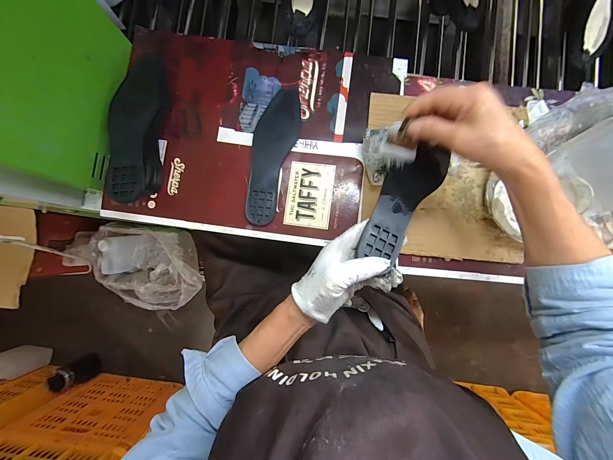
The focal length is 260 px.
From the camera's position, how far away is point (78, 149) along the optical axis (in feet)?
1.261

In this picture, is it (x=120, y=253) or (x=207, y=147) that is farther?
(x=120, y=253)

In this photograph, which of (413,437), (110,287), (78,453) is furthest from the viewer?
(110,287)

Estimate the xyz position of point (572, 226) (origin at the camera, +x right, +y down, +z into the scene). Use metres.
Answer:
(0.264, -0.004, 0.263)

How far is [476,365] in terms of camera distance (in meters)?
1.202

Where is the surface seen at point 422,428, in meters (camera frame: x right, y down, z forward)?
(0.081, 0.138, 0.184)

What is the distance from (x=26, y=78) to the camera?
30.7 centimetres

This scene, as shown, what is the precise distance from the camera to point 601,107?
408mm

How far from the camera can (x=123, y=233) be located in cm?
101.3

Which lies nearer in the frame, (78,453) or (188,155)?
(188,155)

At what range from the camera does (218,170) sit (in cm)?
43.2

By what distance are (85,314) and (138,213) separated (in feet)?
4.129

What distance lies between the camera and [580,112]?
1.334 ft

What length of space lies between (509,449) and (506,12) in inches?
42.75

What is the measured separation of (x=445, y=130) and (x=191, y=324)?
1316mm

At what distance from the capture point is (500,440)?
19.6 centimetres

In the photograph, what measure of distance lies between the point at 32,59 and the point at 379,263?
458mm

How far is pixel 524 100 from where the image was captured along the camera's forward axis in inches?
17.77

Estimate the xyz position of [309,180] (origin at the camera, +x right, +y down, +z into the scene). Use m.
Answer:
(0.004, -0.081, 0.432)

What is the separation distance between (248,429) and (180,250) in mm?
868

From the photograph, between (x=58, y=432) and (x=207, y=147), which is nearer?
(x=207, y=147)

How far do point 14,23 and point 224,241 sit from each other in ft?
1.265

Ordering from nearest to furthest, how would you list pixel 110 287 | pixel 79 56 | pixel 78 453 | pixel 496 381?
pixel 79 56 < pixel 78 453 < pixel 110 287 < pixel 496 381
